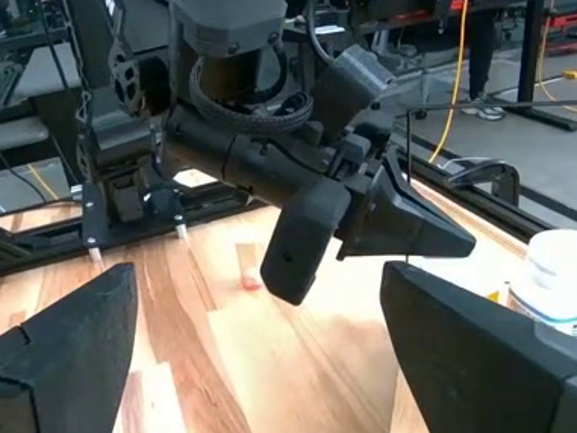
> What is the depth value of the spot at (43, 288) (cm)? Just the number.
50.6
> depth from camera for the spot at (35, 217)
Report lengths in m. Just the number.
0.660
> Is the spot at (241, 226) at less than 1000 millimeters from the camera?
yes
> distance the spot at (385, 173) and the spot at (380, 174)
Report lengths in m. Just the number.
0.010
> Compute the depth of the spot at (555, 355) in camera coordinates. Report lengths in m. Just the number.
0.071
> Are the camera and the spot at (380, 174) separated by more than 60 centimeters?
no
